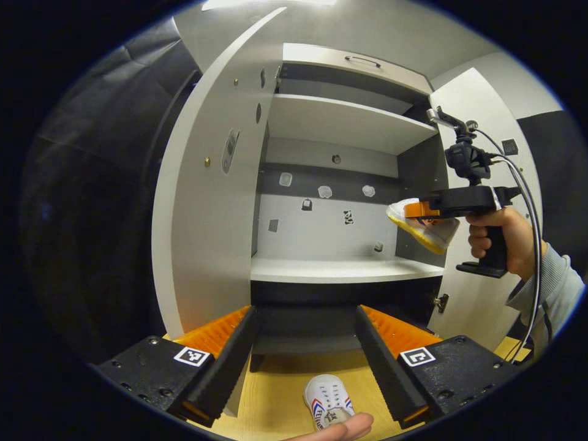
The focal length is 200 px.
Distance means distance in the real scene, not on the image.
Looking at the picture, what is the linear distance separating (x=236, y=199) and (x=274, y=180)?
0.39 meters

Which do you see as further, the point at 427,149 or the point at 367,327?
the point at 427,149

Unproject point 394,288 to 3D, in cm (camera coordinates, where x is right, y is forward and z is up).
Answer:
(34.6, 57.8, -27.1)

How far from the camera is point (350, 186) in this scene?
0.62 metres

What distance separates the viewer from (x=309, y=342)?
358mm

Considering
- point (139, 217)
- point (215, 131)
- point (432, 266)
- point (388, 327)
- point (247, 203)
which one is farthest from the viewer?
point (139, 217)

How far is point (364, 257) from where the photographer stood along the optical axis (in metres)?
0.61

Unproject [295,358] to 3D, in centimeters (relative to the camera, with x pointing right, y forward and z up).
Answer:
(-0.3, 40.6, -42.6)

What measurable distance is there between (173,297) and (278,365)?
0.47m

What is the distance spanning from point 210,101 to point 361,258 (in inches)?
23.49

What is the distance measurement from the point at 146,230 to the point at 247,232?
558 mm

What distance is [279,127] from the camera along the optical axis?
20.96 inches

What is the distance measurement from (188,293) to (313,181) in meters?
0.55

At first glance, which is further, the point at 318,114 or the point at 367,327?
the point at 318,114

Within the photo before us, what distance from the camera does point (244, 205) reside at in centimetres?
26.3

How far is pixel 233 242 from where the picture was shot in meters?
0.22

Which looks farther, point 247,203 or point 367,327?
point 247,203

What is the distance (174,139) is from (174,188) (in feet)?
0.12

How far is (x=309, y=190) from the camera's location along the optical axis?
0.61 metres

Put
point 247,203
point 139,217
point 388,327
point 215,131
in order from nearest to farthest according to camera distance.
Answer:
point 388,327, point 215,131, point 247,203, point 139,217

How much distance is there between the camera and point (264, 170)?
1.926 ft

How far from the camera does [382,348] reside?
2.96 inches

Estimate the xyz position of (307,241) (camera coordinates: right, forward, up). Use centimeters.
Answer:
(4.1, 60.7, -7.3)
